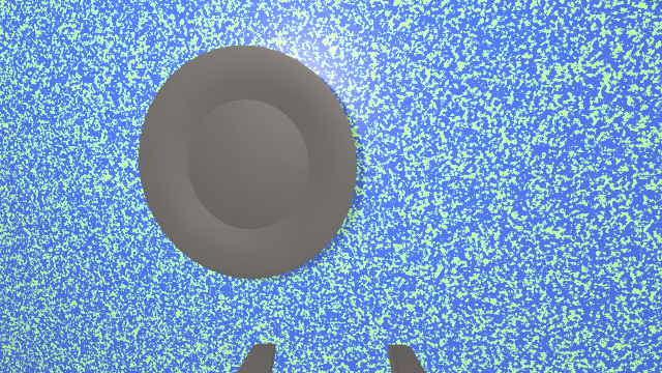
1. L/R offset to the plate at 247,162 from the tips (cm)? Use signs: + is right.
-9.9
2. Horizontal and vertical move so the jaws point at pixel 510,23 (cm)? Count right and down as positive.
(17.3, -12.9)
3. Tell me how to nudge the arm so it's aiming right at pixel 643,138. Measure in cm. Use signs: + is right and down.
(29.4, -2.7)
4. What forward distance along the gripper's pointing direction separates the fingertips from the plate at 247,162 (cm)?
27.6
